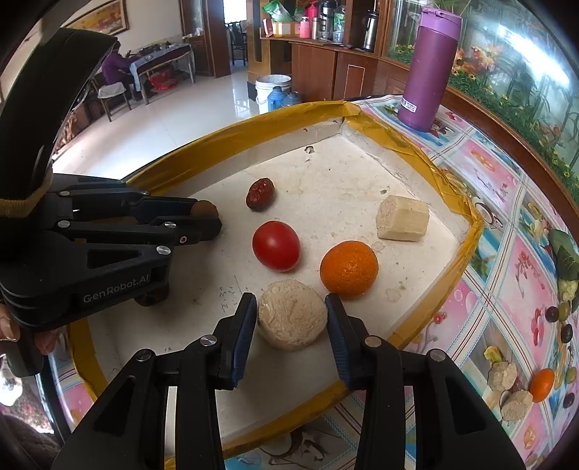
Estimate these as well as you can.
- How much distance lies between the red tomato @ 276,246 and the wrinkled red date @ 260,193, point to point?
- 5.4 cm.
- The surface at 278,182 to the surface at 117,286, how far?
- 15.5 cm.
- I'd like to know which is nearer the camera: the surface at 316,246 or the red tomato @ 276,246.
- The red tomato @ 276,246.
